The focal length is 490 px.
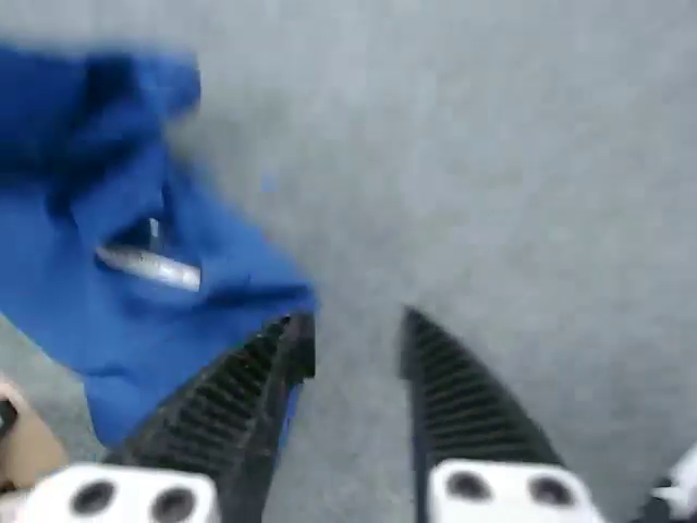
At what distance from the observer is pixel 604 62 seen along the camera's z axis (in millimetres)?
342

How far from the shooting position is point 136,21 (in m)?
0.333

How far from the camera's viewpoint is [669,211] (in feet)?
1.061

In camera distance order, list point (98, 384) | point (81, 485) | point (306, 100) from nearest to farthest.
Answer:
point (81, 485), point (98, 384), point (306, 100)

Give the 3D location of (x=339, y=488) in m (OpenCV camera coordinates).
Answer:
(-0.002, 0.134, 0.285)

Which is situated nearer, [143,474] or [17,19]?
[143,474]

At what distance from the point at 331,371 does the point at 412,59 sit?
213 millimetres

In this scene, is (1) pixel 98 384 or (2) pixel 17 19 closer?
(1) pixel 98 384

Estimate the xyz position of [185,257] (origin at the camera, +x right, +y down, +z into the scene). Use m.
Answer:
(-0.095, 0.001, 0.301)

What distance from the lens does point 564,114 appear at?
333 mm

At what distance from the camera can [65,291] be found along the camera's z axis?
29.5cm

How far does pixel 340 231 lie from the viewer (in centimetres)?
31.1

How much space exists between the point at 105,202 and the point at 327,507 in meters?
0.221

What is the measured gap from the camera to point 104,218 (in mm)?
296

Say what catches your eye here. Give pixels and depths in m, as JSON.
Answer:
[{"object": "blue shirt", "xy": [97, 263], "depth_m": 0.299}]

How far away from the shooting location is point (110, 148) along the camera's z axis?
0.959 feet

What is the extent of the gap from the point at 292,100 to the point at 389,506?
256 millimetres

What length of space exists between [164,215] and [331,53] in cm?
15.3
